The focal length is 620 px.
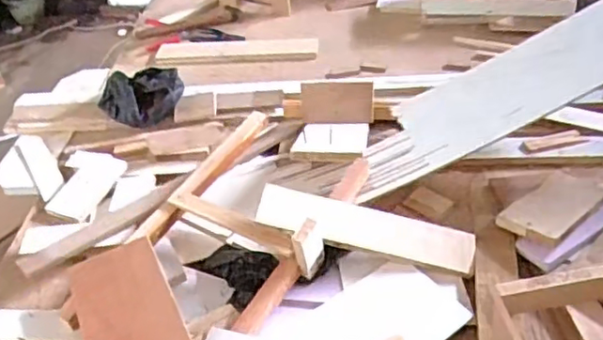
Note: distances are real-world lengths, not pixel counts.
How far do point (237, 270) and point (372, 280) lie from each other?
0.664 ft

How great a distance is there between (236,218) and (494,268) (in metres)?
0.399

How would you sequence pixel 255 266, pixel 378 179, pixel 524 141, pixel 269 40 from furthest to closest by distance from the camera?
pixel 269 40
pixel 524 141
pixel 378 179
pixel 255 266

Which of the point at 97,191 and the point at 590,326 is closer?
the point at 590,326

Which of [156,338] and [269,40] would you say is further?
[269,40]

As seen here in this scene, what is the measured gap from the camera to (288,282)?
91.0cm

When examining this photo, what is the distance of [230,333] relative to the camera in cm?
84.1

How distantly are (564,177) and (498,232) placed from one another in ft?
0.533

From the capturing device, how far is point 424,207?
1.069 metres

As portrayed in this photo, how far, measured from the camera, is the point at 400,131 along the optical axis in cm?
111.4

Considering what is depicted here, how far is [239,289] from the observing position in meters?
0.921

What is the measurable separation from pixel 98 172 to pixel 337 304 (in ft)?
1.881

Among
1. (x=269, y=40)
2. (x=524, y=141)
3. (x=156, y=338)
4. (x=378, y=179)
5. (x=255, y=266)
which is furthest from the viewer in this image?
(x=269, y=40)

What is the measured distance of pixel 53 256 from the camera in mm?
1005

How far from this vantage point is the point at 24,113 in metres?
1.393

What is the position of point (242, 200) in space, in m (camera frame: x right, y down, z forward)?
(-0.102, 0.053, 1.079)

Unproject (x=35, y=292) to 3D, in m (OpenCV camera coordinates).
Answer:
(-0.426, 0.196, 0.993)

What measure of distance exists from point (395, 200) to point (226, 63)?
685 millimetres

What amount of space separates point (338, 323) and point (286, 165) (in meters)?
0.355

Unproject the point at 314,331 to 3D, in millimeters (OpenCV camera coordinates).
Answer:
(18, 225, 866)

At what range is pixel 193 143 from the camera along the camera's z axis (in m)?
1.241

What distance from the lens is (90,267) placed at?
92.8 cm

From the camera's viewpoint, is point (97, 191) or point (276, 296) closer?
point (276, 296)
